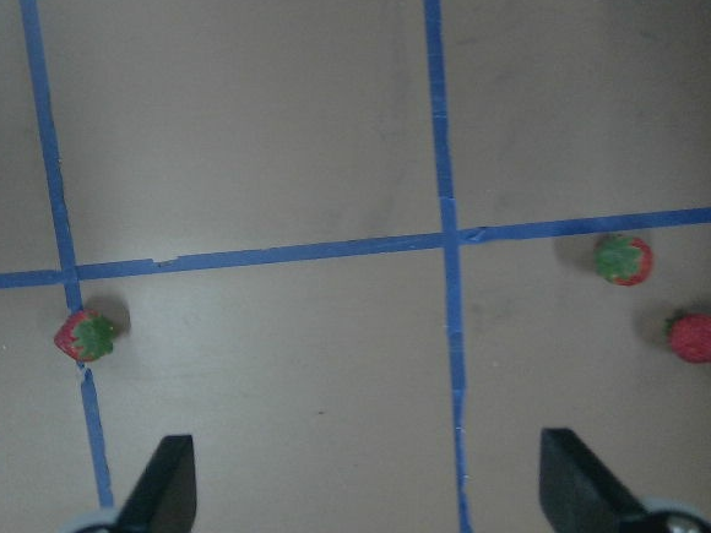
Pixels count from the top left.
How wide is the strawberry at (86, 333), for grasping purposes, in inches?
Roughly 1.2 in.
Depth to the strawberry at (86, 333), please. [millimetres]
Roughly 338 mm.
